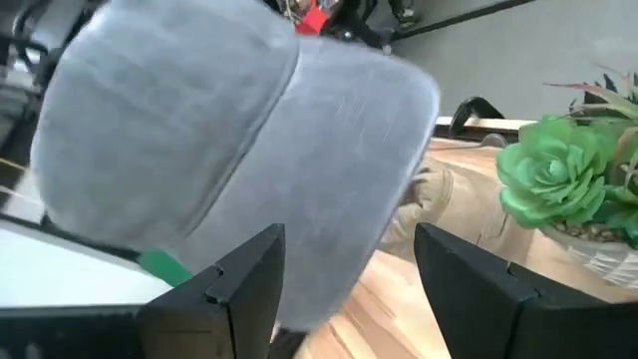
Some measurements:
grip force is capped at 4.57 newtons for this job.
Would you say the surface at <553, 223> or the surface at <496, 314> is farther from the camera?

The surface at <553, 223>

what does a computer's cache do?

it keeps recently or often used data close by so it can be reached faster.

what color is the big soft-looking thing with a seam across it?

it's grey.

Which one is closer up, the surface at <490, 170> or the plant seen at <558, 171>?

The plant seen at <558, 171>

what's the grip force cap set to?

the grip force is capped at 4.57 newtons.

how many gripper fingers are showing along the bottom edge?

two of them

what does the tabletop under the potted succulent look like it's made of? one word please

wood

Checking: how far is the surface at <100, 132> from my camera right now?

6.1 inches

